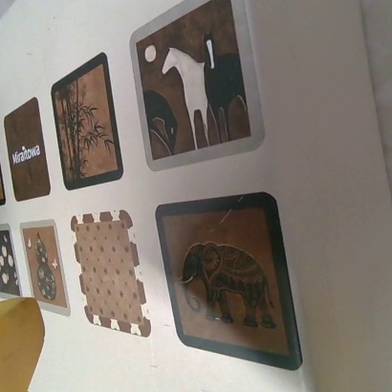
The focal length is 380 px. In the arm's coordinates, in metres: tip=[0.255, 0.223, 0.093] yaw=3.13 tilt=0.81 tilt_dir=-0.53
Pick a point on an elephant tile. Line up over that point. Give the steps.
Elephant tile: at (226, 275)
Where the gripper would land: (228, 316)
Error right in the image ≈ 0.002 m
Error up in the image ≈ 0.011 m
Image right, in the arm's axes = (cos(yaw), sin(yaw)) = (cos(3.13), sin(3.13)) = (-1.000, 0.012)
Image up, in the arm's axes = (-sin(yaw), cos(yaw)) = (-0.012, -1.000)
Move = error right · image right + error up · image up = 0.002 · (-1.000, 0.012) + 0.011 · (-0.012, -1.000) = (-0.002, -0.011) m
Target = tip + move = (0.255, 0.223) + (-0.002, -0.011) = (0.253, 0.212) m
Distance to move = √((-0.002)² + (-0.011)²) = 0.011 m
Already lined up (within 0.02 m)? 0.011 < 0.02, so yes
